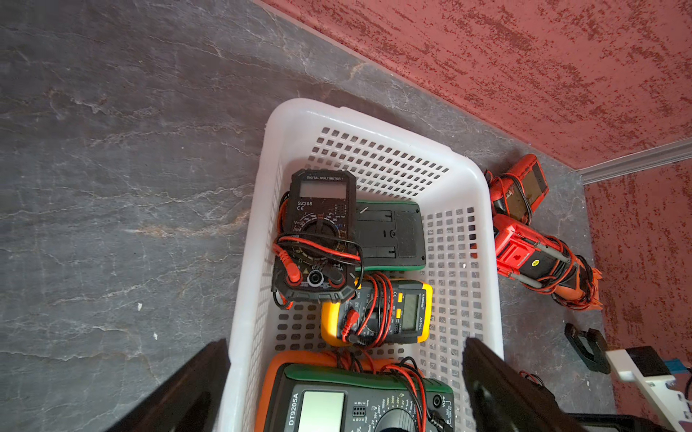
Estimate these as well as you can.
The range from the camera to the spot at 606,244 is 24.5 inches.
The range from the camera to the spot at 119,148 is 9.2 inches.
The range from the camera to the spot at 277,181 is 8.1 inches.
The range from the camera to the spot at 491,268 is 10.7 inches.
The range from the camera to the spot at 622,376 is 11.9 inches.
